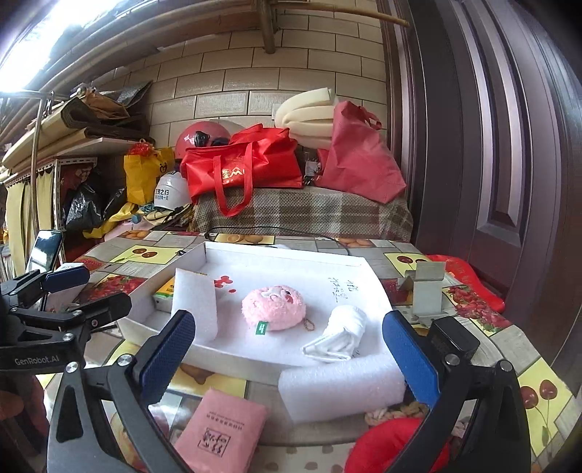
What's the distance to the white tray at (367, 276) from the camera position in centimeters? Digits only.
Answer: 30.7
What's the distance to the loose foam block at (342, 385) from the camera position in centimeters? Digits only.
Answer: 11.7
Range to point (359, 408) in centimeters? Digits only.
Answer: 12.1
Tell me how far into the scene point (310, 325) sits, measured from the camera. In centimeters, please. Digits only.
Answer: 24.2
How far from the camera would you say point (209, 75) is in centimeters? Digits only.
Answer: 76.6
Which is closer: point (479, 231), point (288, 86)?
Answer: point (479, 231)
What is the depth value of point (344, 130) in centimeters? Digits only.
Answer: 57.1
